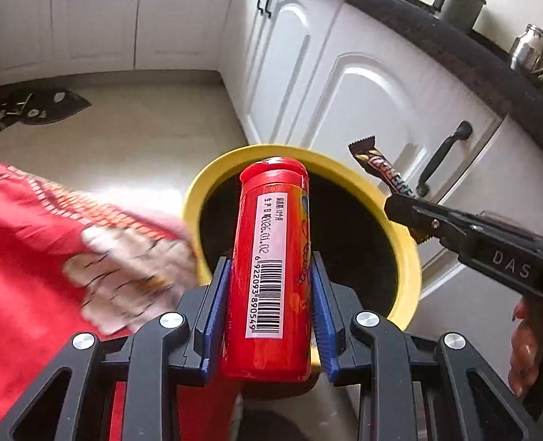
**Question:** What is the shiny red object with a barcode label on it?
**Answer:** It is a red cylindrical container, like a bottle or canister.

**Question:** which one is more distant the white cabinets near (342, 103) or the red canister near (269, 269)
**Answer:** The white cabinets.

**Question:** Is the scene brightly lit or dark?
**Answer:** Brightly lit

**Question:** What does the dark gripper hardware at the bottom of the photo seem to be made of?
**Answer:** It seems to be made of black metal or hard plastic.

